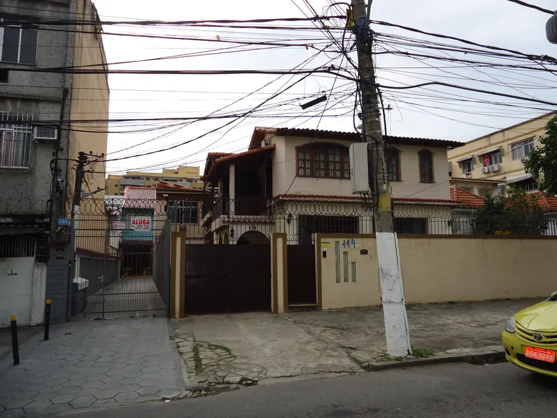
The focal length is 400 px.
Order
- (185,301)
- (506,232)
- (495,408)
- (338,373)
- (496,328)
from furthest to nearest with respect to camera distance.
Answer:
(506,232)
(185,301)
(496,328)
(338,373)
(495,408)

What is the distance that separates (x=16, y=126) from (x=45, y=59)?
2.10 meters

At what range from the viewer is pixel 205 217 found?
69.5ft

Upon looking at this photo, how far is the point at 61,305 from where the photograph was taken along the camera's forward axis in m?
10.0

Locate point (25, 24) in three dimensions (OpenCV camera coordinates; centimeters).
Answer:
(-514, -374, 816)

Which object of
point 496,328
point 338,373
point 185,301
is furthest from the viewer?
point 185,301

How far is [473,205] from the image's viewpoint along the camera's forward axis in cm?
1853

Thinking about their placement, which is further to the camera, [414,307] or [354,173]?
[414,307]

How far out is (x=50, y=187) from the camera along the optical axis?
10.6 meters

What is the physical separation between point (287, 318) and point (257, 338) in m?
2.26

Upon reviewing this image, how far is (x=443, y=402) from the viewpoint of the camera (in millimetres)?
4629

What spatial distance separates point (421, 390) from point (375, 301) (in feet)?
22.4

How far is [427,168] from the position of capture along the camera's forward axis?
17766 mm

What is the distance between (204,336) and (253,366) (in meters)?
2.46

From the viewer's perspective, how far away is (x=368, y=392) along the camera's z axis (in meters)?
5.07

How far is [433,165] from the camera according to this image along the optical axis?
1772 centimetres

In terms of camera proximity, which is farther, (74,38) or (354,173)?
(74,38)

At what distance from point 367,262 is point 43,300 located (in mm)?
8692

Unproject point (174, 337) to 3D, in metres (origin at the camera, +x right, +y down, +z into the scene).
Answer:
(-2.21, 2.73, 8.56)

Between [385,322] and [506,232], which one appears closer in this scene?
[385,322]

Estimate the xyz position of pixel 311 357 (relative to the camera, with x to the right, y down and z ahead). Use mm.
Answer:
(563, 2536, 6867)

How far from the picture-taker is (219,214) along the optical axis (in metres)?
16.0

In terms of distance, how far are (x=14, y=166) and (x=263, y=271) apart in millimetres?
7241
